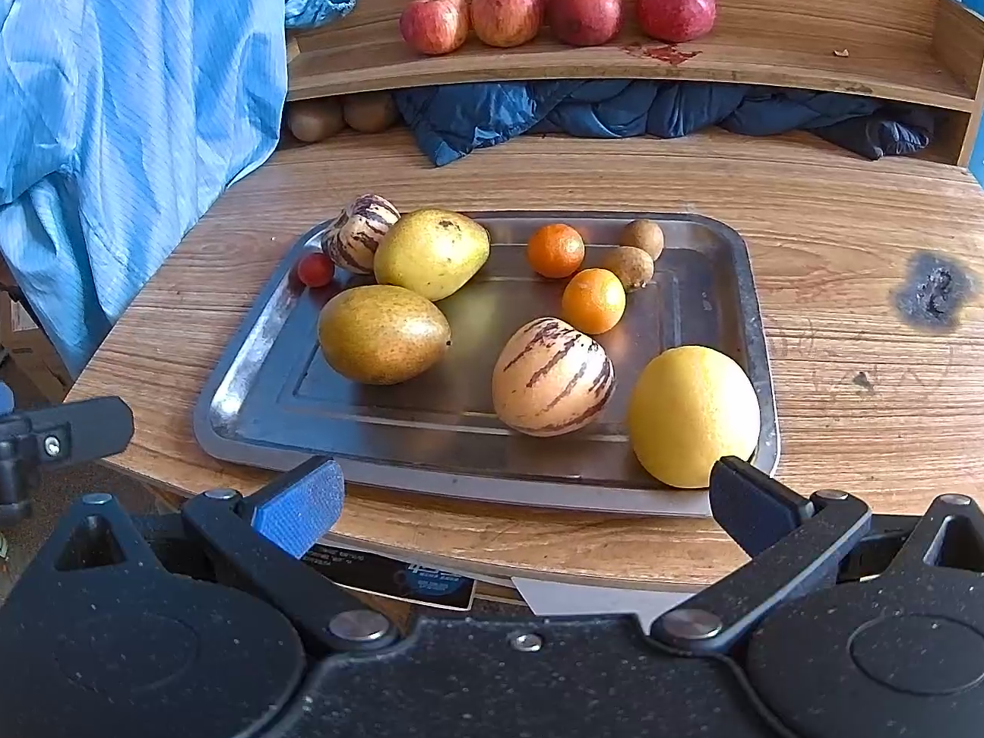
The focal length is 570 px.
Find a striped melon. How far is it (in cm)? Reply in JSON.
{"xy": [551, 384], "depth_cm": 23.3}
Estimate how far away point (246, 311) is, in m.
0.35
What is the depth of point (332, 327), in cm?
27.1
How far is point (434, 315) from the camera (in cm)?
27.9
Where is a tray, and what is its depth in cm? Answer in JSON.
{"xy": [273, 405], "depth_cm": 29.4}
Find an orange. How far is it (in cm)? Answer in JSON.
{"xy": [593, 299], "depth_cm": 28.7}
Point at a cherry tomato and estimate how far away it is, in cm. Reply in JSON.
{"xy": [314, 271], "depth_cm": 35.1}
